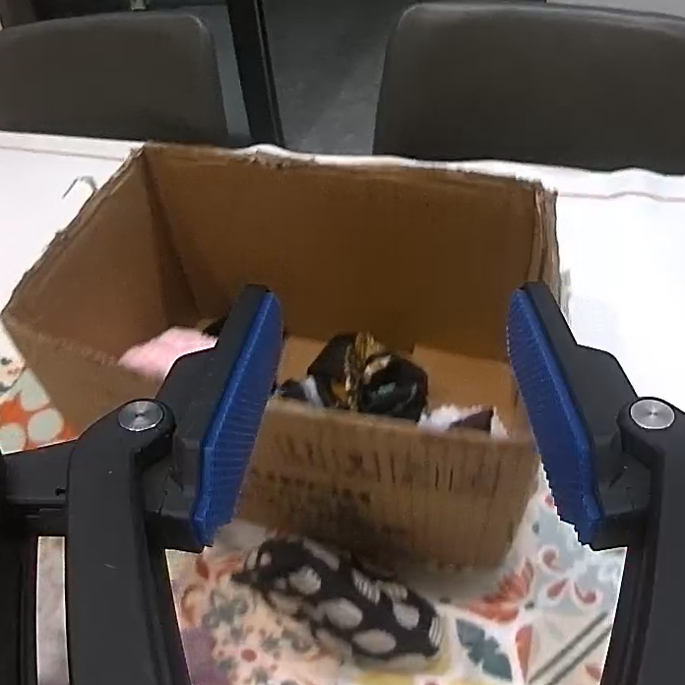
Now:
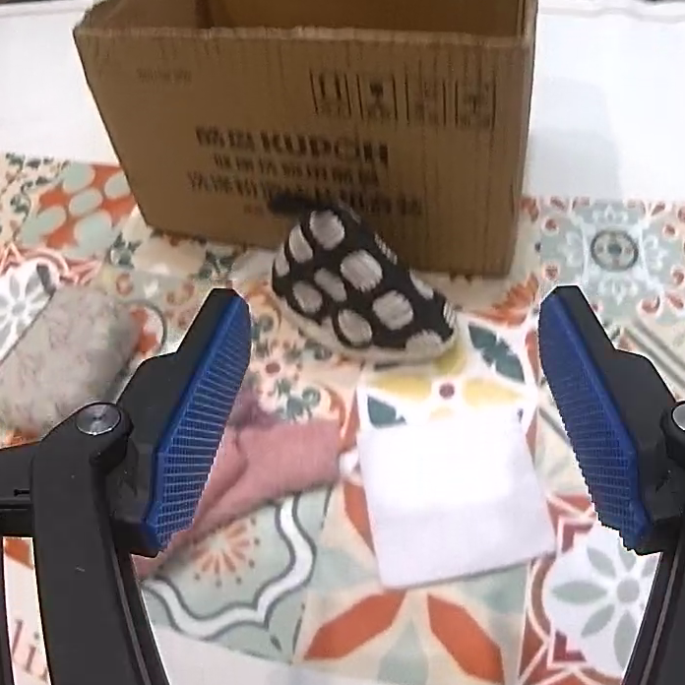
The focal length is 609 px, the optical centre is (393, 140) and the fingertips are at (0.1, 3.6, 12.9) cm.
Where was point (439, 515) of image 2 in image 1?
out of view
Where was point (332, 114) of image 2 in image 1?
[304, 465]
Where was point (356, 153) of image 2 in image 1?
[334, 492]
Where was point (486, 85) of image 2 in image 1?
[488, 469]
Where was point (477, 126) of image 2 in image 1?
[475, 494]
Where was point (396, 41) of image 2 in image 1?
[379, 429]
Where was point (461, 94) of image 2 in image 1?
[457, 473]
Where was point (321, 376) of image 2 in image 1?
[300, 668]
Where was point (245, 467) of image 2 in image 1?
out of view
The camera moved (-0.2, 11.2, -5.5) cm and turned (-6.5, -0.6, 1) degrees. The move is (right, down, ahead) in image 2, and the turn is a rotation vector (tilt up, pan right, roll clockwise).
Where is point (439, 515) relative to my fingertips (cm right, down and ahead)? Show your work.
Same point in image 1: out of view, so can't triangulate
Depth by eye ≈ 22.8 cm
Right of the camera ≈ 2.0 cm
Down from the camera ≈ 16.3 cm
From the fingertips = (right, down, depth) - fingertips = (2.0, 16.3, 22.8) - (0.1, 3.6, 12.9) = (1.9, 12.7, 9.9) cm
Between the fingers? no
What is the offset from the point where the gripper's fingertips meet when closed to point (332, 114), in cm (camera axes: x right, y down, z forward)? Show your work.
Same point in image 1: (304, 465)
Lens distortion: too large to triangulate
Depth by eye ≈ 27.4 cm
Right of the camera = (x - centre x) × depth / focal length = (332 - 393) × 27.4 / 609 = -2.7 cm
Down from the camera = (y - centre y) × depth / focal length = (114 - 140) × 27.4 / 609 = -1.2 cm
From the fingertips = (right, down, depth) - fingertips = (-2.7, -1.2, 27.4) - (0.1, 3.6, 12.9) = (-2.8, -4.8, 14.5) cm
Between the fingers? no
